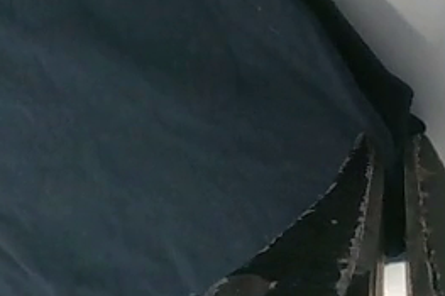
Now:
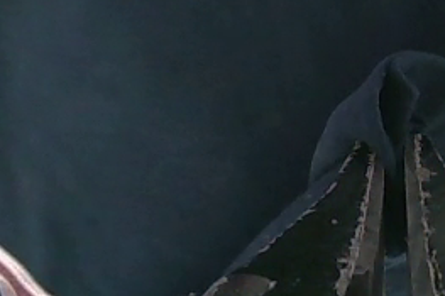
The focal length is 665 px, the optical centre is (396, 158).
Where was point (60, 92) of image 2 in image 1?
out of view
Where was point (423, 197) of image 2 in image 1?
on the gripper
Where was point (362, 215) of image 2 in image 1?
on the gripper
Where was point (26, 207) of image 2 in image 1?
out of view
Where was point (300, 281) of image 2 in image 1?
on the gripper
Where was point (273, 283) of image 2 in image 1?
on the gripper
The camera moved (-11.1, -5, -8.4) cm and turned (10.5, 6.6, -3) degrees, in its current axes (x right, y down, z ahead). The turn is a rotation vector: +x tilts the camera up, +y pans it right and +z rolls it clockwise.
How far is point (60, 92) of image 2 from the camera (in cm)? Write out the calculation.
Match in image 1: out of view, so can't triangulate
Depth ~ 27.3 cm
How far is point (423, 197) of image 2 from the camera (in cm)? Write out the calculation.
Match in image 1: it moves with the camera, so can't triangulate
Depth ~ 10.4 cm
